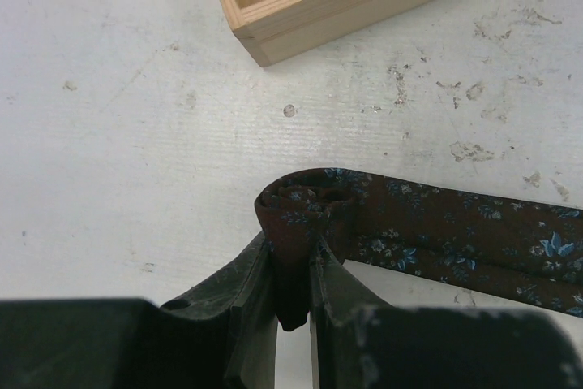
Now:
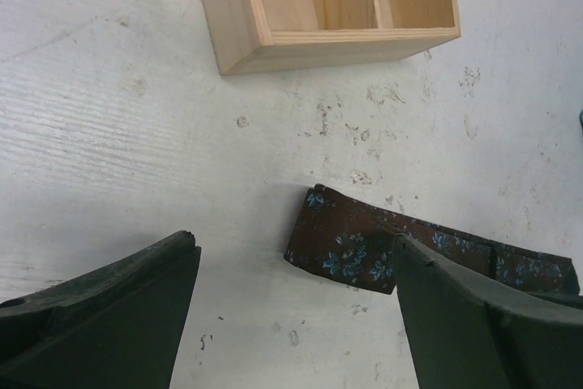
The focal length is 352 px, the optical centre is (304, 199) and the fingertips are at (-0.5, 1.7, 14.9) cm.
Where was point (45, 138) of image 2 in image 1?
[134, 156]
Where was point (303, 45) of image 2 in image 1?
[287, 10]
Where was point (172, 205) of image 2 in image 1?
[227, 202]
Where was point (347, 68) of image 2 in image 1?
[430, 7]
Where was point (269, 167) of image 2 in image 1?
[327, 155]
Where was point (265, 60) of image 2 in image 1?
[276, 40]
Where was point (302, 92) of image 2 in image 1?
[363, 57]
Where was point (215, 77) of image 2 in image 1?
[257, 71]
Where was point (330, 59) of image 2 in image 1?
[381, 6]
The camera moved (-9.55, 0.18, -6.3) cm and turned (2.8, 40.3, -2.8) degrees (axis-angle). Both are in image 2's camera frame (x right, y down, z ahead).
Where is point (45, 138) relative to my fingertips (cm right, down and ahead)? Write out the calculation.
Same point in image 1: (134, 156)
Lens distortion: small
Without the rotation = (134, 156) rotated by (-2.8, -40.3, 2.8) degrees = (-474, 104)
Parallax in x = -474 - 45 = -519 px
Pixels from centre = -474 - 304 = -778 px
Depth = (focal length × move right - pixels from centre × move ahead) / parallax = (352 × (-9.55) - (-778) × (-6.3)) / (-519) = (-3361.6 - 4901.4) / (-519) = -8263 / (-519) = 15.9 cm
Right of the camera ≈ -11.9 cm
Down from the camera ≈ -2.8 cm
Offset = (right, down, depth) - fingertips = (-11.9, -2.8, 15.9) - (-0.5, 1.7, 14.9) = (-11.4, -4.5, 1.0) cm
Between the fingers? no
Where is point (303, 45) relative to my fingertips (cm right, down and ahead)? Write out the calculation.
Same point in image 1: (287, 10)
Lens distortion: small
Without the rotation = (287, 10) rotated by (-2.8, -40.3, 2.8) degrees = (-4, -36)
Parallax in x = -4 - 303 = -307 px
Pixels from centre = -4 - 304 = -308 px
Depth = (focal length × move right - pixels from centre × move ahead) / parallax = (352 × (-9.55) - (-308) × (-6.3)) / (-307) = (-3361.6 - 1940.4) / (-307) = -5302 / (-307) = 17.3 cm
Right of the camera = (x - centre x) × depth / focal length = (303 - 304) × 17.3 / 352 = 0.0 cm
Down from the camera = (y - centre y) × depth / focal length = (45 - 199) × 17.3 / 352 = -7.6 cm
Offset = (right, down, depth) - fingertips = (0.0, -7.6, 17.3) - (-0.5, 1.7, 14.9) = (0.5, -9.3, 2.4) cm
Between the fingers? no
